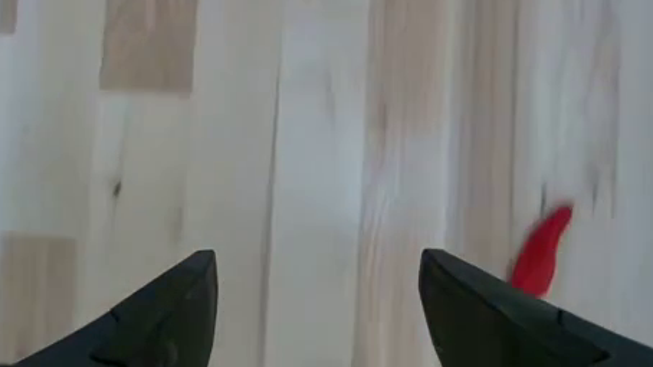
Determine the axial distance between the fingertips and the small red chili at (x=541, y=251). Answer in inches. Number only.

4.2

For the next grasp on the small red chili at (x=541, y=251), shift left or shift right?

right

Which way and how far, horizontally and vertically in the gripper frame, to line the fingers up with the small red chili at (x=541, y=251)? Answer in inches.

right by 4.7, down by 2.0

